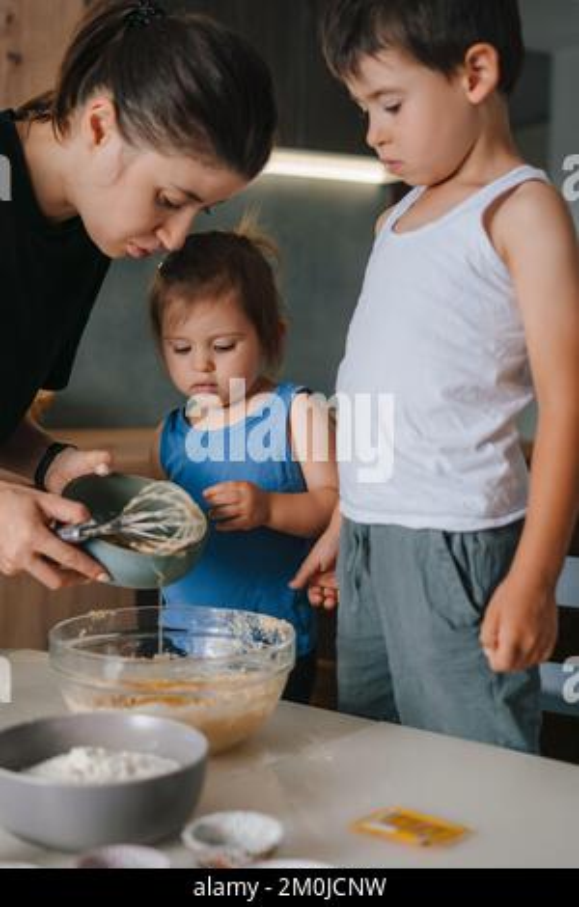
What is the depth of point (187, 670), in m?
1.086
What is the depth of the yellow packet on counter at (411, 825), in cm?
82.2
